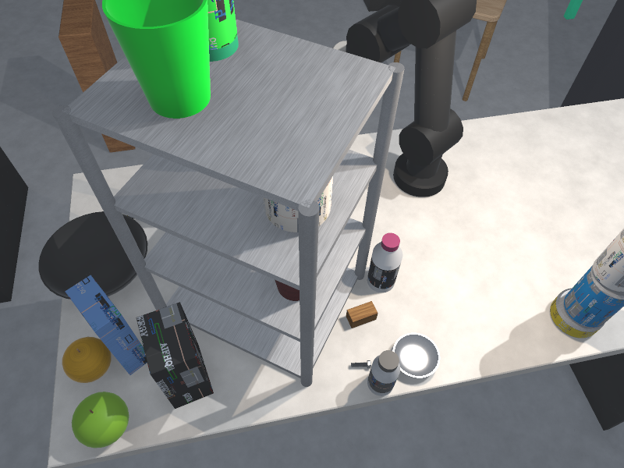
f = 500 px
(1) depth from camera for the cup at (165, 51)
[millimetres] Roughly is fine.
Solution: Roughly 443 mm from the viewpoint.
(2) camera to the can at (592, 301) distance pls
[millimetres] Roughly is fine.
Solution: 805 mm.
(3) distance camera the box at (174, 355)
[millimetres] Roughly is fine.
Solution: Roughly 690 mm from the viewpoint.
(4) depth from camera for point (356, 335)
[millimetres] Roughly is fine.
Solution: Approximately 883 mm.
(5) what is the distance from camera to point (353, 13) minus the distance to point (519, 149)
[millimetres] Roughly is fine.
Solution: Around 1818 mm, I think.
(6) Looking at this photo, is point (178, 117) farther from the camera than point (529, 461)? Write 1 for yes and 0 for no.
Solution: 0
